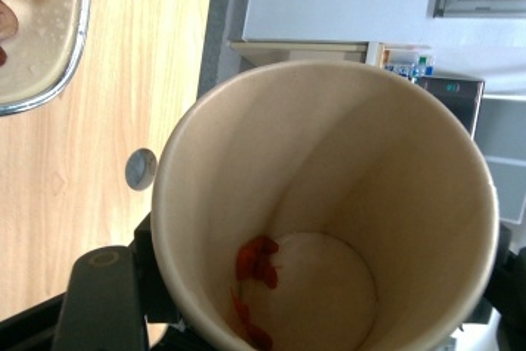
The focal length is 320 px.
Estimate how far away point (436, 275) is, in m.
0.080
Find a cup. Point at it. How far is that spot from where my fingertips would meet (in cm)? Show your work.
Where the fingertips would meet: pixel (304, 192), depth: about 11.2 cm
Cup: pixel (380, 180), depth: about 11.5 cm
Forward = object depth - fingertip depth = 11.5 - 11.2 = 0.3 cm
Right of the fingertips: about 2.8 cm
Down from the fingertips: about -0.4 cm
Distance = sqrt(forward^2 + right^2 + down^2) = sqrt(0.3^2 + 2.8^2 + (-0.4)^2) = 2.8 cm
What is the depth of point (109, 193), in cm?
33.0
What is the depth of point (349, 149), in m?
0.118
